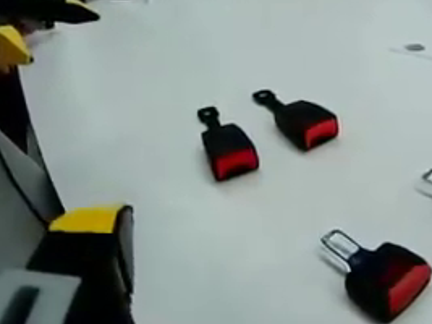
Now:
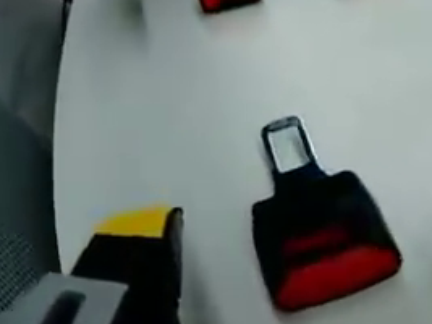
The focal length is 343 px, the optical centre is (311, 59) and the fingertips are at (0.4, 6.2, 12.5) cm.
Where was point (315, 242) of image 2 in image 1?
[390, 274]
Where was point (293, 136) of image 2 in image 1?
[341, 237]
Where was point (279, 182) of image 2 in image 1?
[350, 261]
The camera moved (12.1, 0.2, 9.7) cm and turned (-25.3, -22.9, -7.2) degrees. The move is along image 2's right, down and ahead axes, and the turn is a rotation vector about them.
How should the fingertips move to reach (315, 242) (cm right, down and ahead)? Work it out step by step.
In image 1: (390, 274)
Lens distortion: large, but it mostly cancels out here
Without the rotation = (390, 274) rotated by (25.3, 22.9, 7.2) degrees = (510, 132)
Shift in x = 510 - 315 = 195 px
Pixels from centre = 510 - 311 = 199 px
Depth = (focal length × move right - pixels from centre × move ahead) / shift = (343 × 12.1 - 199 × 9.7) / 195 = (4150.3 - 1930.3) / 195 = 2220 / 195 = 11.4 cm
Right of the camera ≈ 0.1 cm
Down from the camera ≈ 6.7 cm
Offset = (right, down, depth) - fingertips = (0.1, 6.7, 11.4) - (0.4, 6.2, 12.5) = (-0.3, 0.5, -1.1) cm
Between the fingers? yes
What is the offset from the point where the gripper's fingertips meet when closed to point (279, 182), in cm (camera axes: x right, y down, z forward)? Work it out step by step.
In image 1: (350, 261)
Lens distortion: large, but it mostly cancels out here
Without the rotation = (350, 261) rotated by (25.3, 22.9, 7.2) degrees = (471, 112)
Shift in x = 471 - 279 = 192 px
Pixels from centre = 471 - 311 = 160 px
Depth = (focal length × move right - pixels from centre × move ahead) / shift = (343 × 12.1 - 160 × 9.7) / 192 = (4150.3 - 1552) / 192 = 2598.3 / 192 = 13.5 cm
Right of the camera ≈ -1.3 cm
Down from the camera ≈ 5.1 cm
Offset = (right, down, depth) - fingertips = (-1.3, 5.1, 13.5) - (0.4, 6.2, 12.5) = (-1.7, -1.1, 1.0) cm
Between the fingers? maybe
